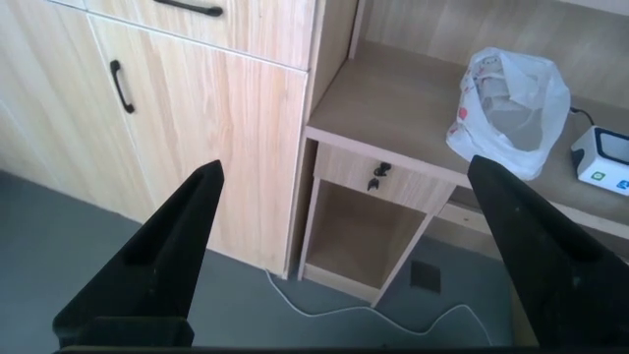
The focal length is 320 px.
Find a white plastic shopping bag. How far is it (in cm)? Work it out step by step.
Pixel: (505, 129)
Opposite edges: (461, 94), (562, 128)
Apparent size = √((562 - 461)² + (128 - 94)²) = 107 px
Real size ≈ 18.9 cm
Depth = focal length · real size / apparent size = 320 · 18.9 / 107 = 56.5 cm
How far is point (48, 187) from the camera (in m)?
1.12
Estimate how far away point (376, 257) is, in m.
1.04
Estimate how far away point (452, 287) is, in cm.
109.4
